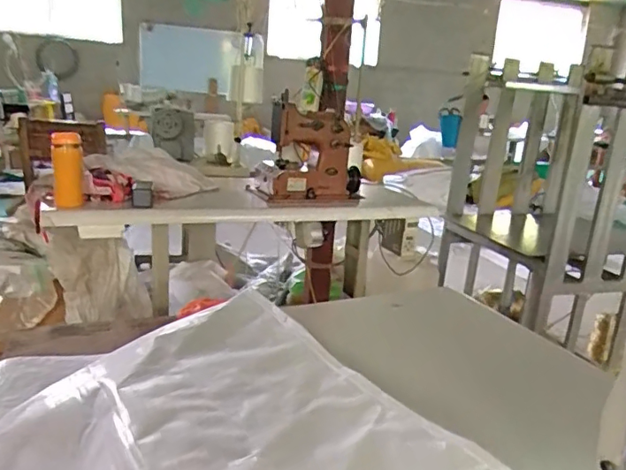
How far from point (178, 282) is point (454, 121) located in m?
1.219

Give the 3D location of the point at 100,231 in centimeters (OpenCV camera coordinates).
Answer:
(-50.0, -0.9, 124.4)

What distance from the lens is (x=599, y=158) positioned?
1516 mm

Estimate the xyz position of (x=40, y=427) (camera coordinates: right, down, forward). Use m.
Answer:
(-0.311, 0.219, 0.604)

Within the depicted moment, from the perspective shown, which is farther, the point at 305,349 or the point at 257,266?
the point at 257,266

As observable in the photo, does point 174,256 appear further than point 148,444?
Yes

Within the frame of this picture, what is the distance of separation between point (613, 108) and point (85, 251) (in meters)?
1.690

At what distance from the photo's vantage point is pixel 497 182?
2.093m

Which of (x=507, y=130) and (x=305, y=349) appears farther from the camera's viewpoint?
(x=507, y=130)

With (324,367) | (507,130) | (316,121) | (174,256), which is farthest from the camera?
(174,256)

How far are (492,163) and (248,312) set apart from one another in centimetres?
161.7

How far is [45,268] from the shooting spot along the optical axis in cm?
172.6

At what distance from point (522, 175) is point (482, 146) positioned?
0.209 m

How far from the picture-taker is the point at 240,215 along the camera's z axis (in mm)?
1423

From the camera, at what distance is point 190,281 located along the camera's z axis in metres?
2.010

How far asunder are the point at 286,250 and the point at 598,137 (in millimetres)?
1469

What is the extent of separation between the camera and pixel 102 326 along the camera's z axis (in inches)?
48.77

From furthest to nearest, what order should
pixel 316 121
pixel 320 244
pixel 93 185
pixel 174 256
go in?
pixel 174 256 → pixel 320 244 → pixel 316 121 → pixel 93 185

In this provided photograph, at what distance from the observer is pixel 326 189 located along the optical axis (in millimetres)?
1606

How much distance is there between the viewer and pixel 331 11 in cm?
175.0

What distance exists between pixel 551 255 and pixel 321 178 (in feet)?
2.351

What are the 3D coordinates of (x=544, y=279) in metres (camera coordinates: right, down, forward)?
(0.701, 0.135, 1.603)

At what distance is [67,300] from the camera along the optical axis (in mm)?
1723
